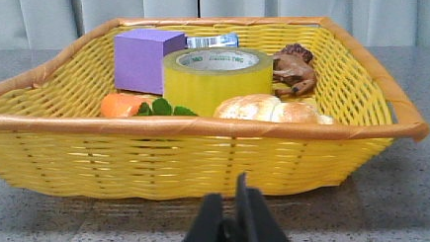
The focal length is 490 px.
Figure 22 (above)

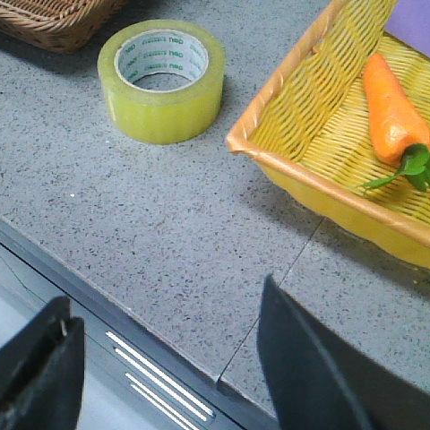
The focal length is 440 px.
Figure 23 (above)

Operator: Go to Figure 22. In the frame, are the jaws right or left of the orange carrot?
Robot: Right
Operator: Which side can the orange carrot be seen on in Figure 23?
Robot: Right
